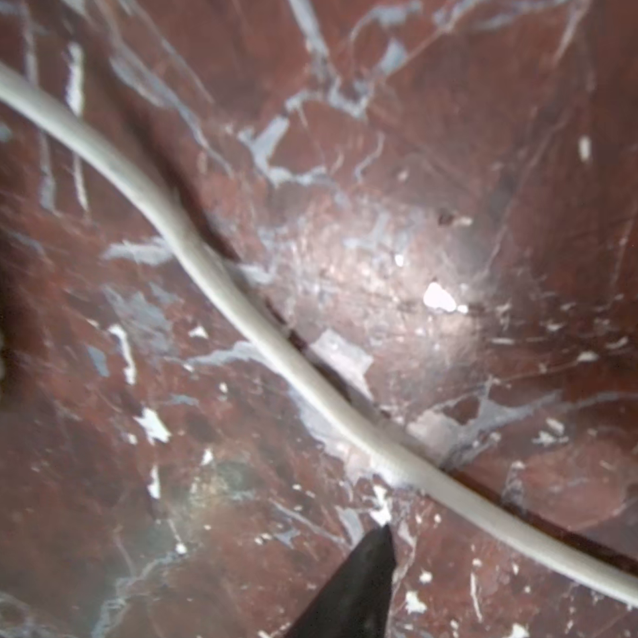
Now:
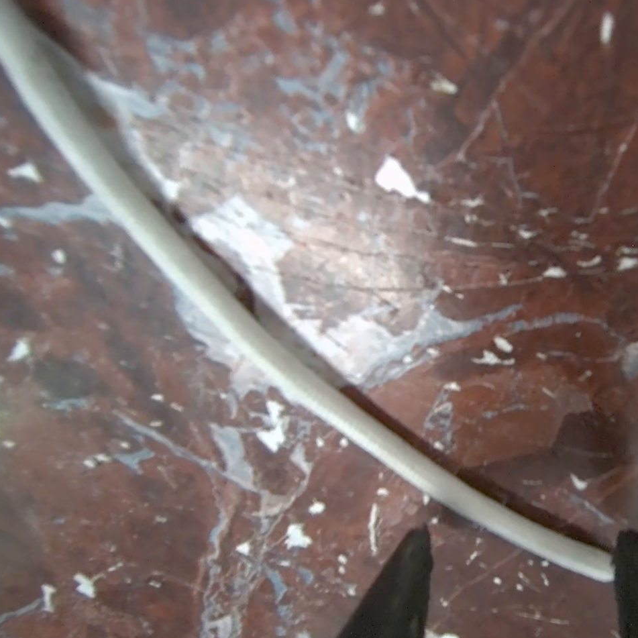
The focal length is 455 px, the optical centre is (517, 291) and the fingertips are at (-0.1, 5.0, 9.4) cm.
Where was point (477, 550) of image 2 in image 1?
[572, 619]
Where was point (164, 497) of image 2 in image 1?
[311, 568]
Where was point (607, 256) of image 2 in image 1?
[632, 336]
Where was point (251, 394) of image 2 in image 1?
[361, 480]
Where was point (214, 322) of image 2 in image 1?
[327, 425]
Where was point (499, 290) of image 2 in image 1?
[541, 377]
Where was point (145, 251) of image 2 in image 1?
[276, 377]
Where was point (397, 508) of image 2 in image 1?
[492, 578]
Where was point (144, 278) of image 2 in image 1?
[277, 397]
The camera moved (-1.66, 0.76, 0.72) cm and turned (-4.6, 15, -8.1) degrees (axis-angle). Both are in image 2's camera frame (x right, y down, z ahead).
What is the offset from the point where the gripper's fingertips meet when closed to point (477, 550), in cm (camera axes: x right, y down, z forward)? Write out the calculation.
Same point in image 1: (572, 619)
Lens distortion: small
Corrected for the turn = (572, 619) rotated by (4.6, -15, 8.1) degrees = (410, 567)
Disparity in x = 410 − 477 = -67 px
Pixels from centre = 410 − 517 = -107 px
Depth = (focal length × move right − pixels from centre × move ahead) ÷ disparity = (455 × (-1.66) − (-107) × 0.72) ÷ (-67) = (-755.3 − (-77.04)) ÷ (-67) = -678.26 ÷ (-67) = 10.1 cm
Right of the camera ≈ -0.9 cm
Down from the camera ≈ 5.4 cm
Offset = (right, down, depth) − fingertips = (-0.9, 5.4, 10.1) − (-0.1, 5.0, 9.4) = (-0.8, 0.4, 0.7) cm
Between the fingers? yes
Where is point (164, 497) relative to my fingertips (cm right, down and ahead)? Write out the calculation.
Same point in image 1: (311, 568)
Lens distortion: small
Corrected for the turn = (311, 568) rotated by (4.6, -15, 8.1) degrees = (116, 521)
Disparity in x = 116 − 164 = -48 px
Pixels from centre = 116 − 517 = -401 px
Depth = (focal length × move right − pixels from centre × move ahead) ÷ disparity = (455 × (-1.66) − (-401) × 0.72) ÷ (-48) = (-755.3 − (-288.72)) ÷ (-48) = -466.58 ÷ (-48) = 9.7 cm
Right of the camera ≈ -7.6 cm
Down from the camera ≈ 4.1 cm
Offset = (right, down, depth) − fingertips = (-7.6, 4.1, 9.7) − (-0.1, 5.0, 9.4) = (-7.5, -0.9, 0.3) cm
Between the fingers? no
